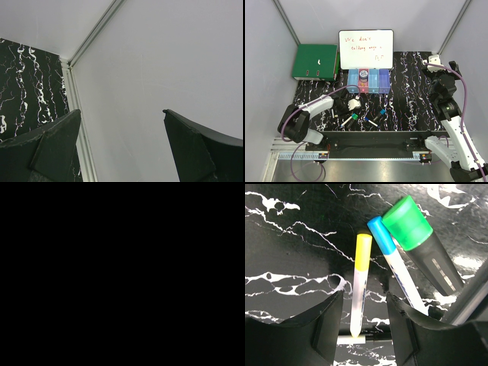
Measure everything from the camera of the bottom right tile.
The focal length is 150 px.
The green-capped black marker seen at 423,244: how far in front of the fingers, along the direction the hand points? (in centimeters) I'd say 1.1 centimetres.
The yellow cap seen at 363,252: how far in front of the fingers, along the direction the hand points? (in centimeters) I'd say 1.2 centimetres.
The blue-capped white pen seen at 395,265: how far in front of the fingers, along the direction the hand points? (in centimeters) I'd say 1.1 centimetres.
What's the lateral misalignment of the blue-capped white pen seen at 395,265 relative to the jaws? (in centimeters) 2.7 centimetres to the right.
Lateral shift needed to align the end effector with the green-capped black marker seen at 423,244? (in centimeters) 4.6 centimetres to the right to line up with the green-capped black marker seen at 423,244.
